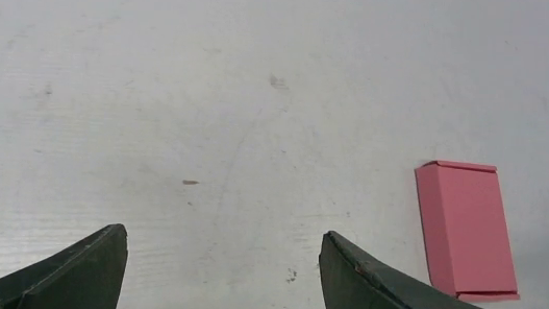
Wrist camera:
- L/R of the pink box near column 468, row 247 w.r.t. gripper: right
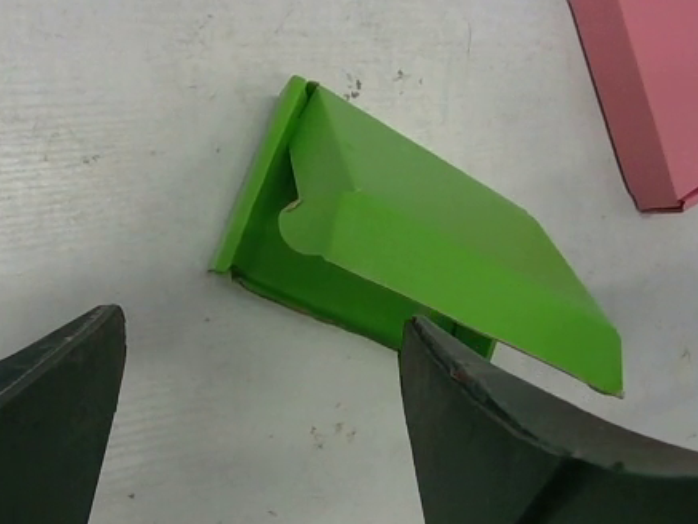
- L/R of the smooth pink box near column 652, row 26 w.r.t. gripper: right
